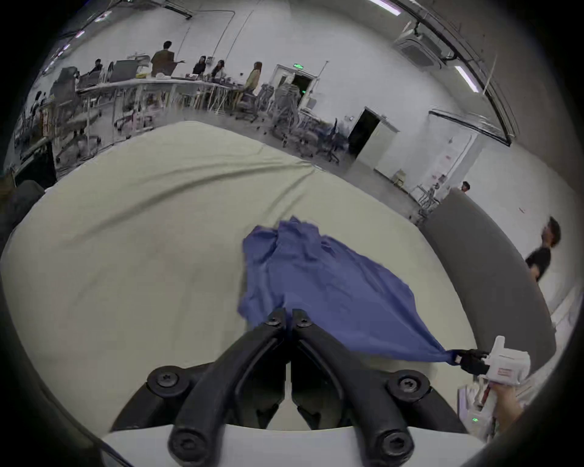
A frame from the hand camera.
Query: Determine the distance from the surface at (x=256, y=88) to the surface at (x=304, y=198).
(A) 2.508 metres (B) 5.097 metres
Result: B
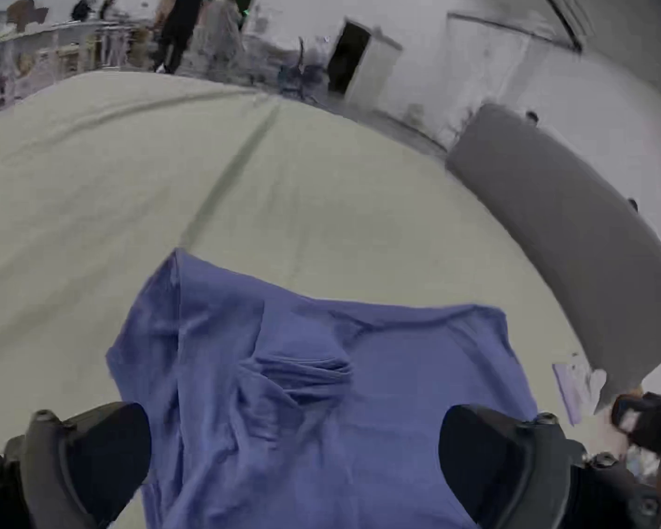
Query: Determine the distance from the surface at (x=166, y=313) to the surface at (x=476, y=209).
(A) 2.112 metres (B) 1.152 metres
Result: B
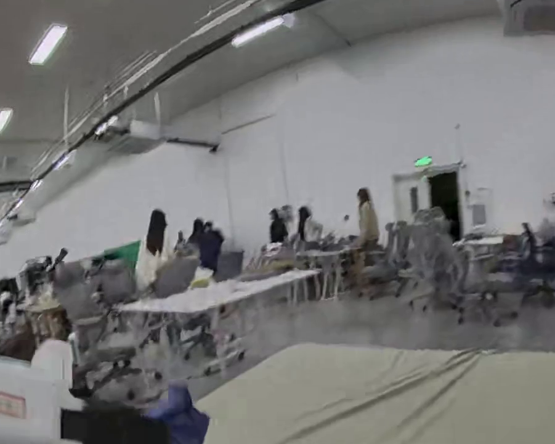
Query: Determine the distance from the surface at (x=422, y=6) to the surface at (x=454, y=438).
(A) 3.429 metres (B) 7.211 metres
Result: B
